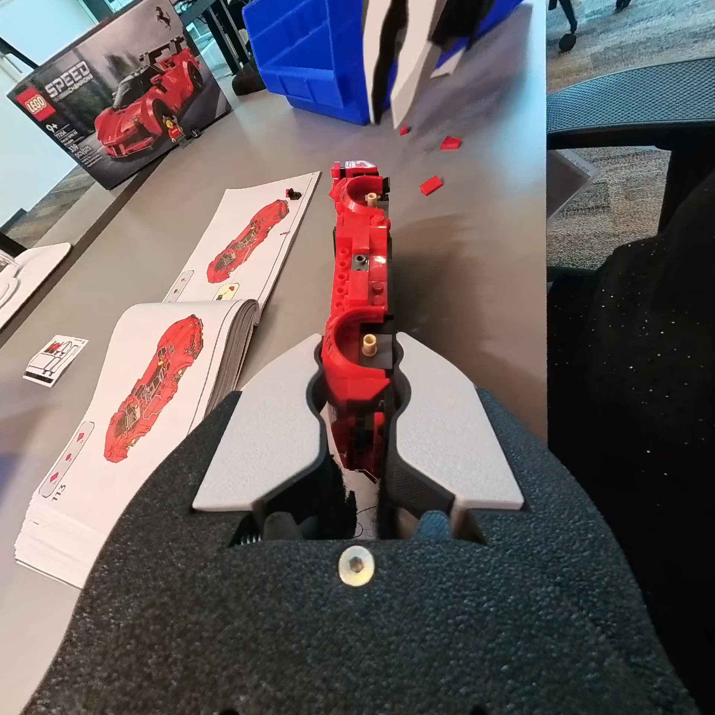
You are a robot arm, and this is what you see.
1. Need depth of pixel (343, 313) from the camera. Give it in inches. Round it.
Pixel (343, 313) sits about 4 inches away.
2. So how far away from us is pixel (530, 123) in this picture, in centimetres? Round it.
Somewhere near 24 centimetres.
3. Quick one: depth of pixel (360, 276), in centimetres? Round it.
Around 12 centimetres.
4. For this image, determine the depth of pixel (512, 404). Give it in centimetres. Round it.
The depth is 15 centimetres.
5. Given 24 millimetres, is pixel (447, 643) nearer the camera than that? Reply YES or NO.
NO
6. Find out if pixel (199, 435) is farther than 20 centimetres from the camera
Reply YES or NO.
NO
